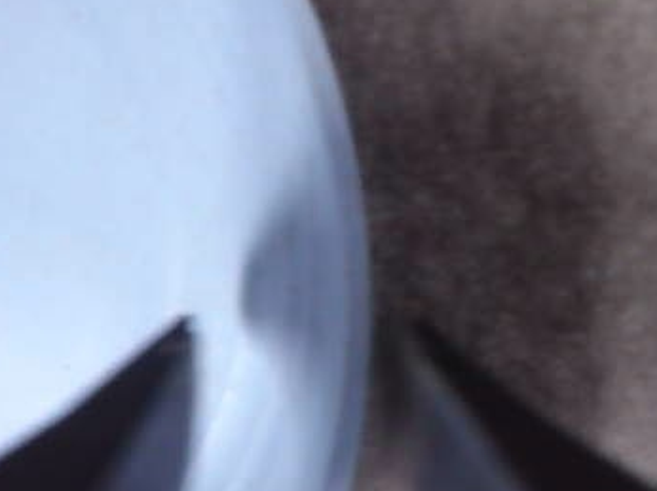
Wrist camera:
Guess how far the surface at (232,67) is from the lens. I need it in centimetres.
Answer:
13.4 cm
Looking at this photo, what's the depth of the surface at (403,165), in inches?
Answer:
5.1 in
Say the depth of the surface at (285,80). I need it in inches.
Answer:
5.2 in
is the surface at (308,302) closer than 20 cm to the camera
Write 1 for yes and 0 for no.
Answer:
1
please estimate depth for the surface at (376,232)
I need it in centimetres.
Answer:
13.3 cm
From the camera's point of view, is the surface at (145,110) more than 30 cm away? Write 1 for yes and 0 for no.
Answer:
0
